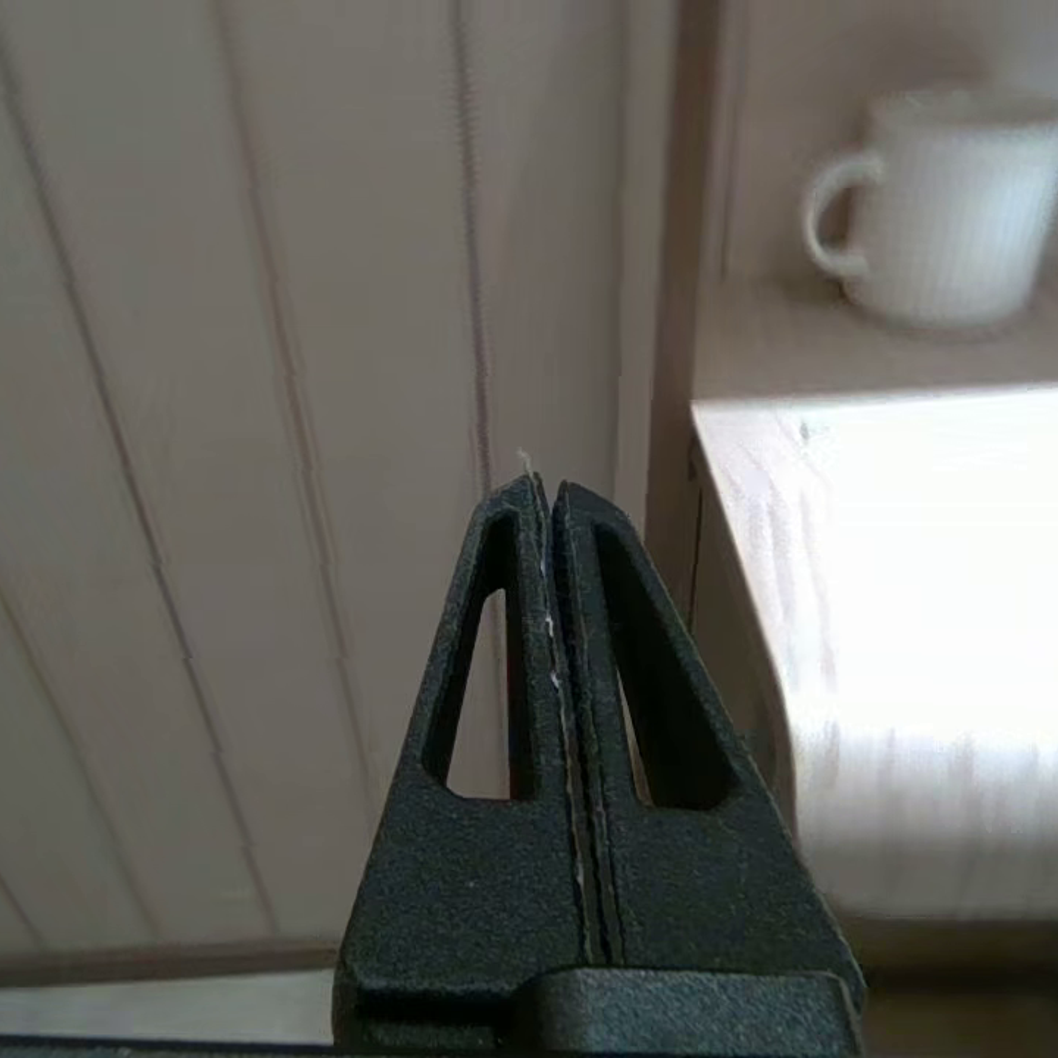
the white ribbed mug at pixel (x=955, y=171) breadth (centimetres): 11
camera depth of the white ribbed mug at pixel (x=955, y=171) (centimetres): 45
